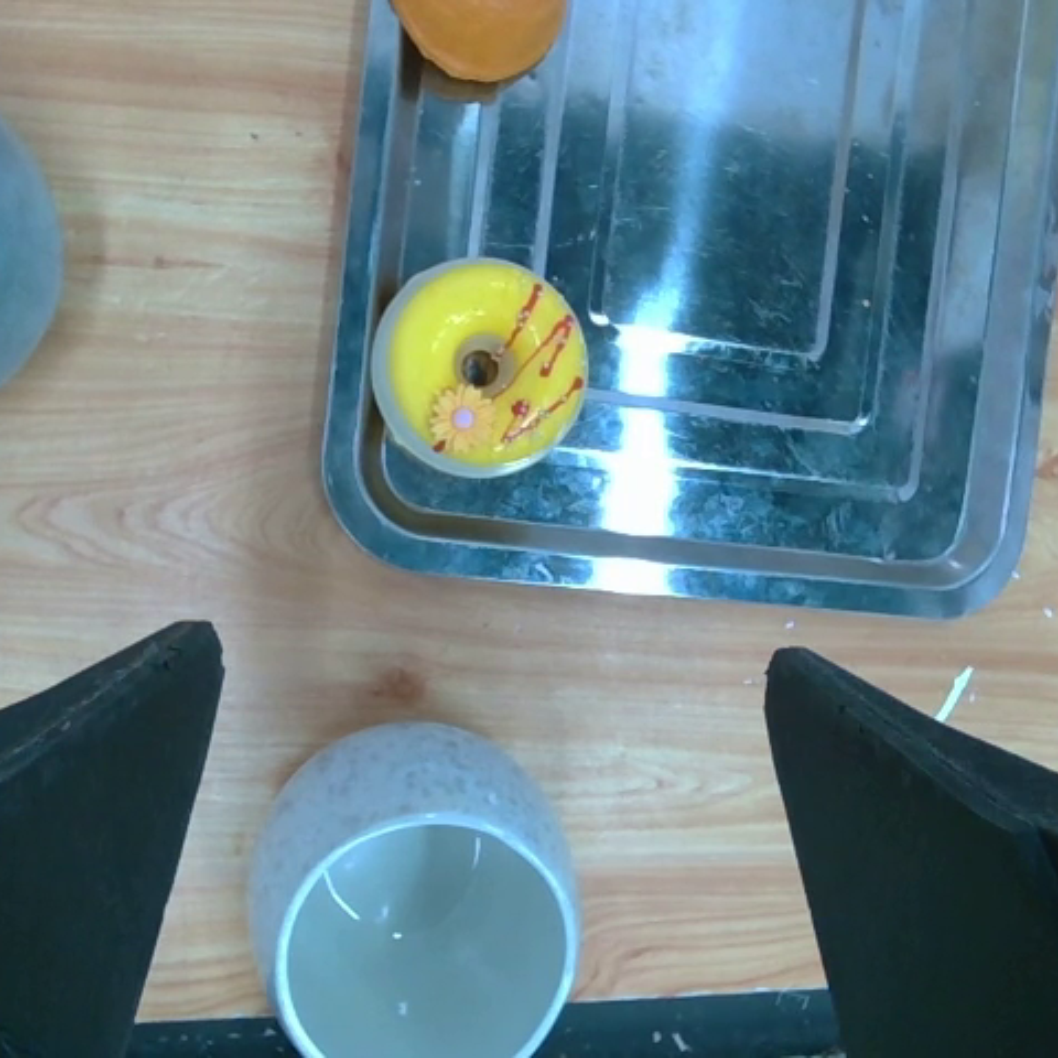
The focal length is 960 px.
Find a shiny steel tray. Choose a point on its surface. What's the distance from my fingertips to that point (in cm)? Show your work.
Where the fingertips would meet: at (490, 657), depth ≈ 14.9 cm
Shiny steel tray: at (768, 170), depth ≈ 33.8 cm
Forward = object depth - fingertip depth = 33.8 - 14.9 = 18.9 cm
Right of the fingertips ≈ 9.8 cm
Down from the fingertips ≈ -15.0 cm
Distance = √(forward² + right² + down²) = √(18.9² + 9.8² + (-15.0)²) = 26.0 cm
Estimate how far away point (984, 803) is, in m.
0.084
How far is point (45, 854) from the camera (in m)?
0.094
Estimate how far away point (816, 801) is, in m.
0.124
